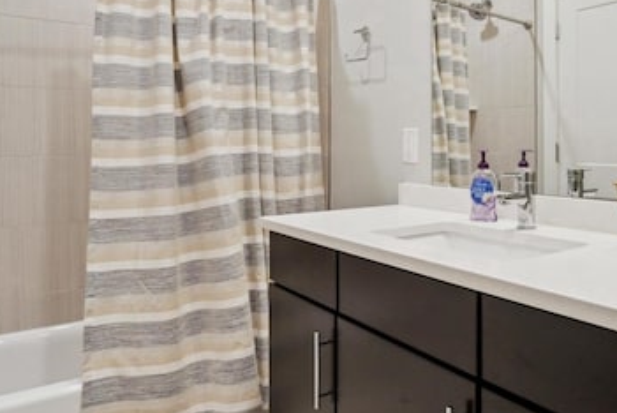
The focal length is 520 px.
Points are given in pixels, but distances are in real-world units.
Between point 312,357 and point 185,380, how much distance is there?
2.60 feet

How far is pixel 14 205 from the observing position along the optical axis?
2.43 metres

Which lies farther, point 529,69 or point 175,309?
point 175,309

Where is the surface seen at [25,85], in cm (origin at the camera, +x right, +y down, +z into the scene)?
(-120, -54, 239)

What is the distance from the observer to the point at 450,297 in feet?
3.14

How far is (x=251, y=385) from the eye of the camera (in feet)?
6.91

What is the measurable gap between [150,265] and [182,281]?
0.44ft

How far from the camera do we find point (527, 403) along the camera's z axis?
82 cm

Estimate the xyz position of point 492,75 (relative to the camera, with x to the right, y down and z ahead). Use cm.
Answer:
(56, -40, 148)

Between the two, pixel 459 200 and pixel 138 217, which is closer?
pixel 459 200

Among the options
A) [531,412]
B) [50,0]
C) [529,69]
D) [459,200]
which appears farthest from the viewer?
[50,0]

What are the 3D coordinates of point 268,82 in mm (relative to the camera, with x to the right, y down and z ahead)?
(-155, -519, 2138)

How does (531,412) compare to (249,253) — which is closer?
(531,412)

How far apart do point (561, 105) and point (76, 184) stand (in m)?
2.11

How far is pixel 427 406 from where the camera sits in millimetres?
1040

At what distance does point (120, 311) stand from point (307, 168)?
0.87 m

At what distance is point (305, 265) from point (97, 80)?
3.39ft

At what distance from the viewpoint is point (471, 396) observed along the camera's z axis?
36.6 inches

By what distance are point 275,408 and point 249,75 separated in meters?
1.21

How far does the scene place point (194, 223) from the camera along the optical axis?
2065mm

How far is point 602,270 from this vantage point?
86 centimetres

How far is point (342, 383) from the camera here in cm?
132

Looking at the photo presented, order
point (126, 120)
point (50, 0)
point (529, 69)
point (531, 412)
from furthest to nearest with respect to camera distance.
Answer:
point (50, 0) → point (126, 120) → point (529, 69) → point (531, 412)
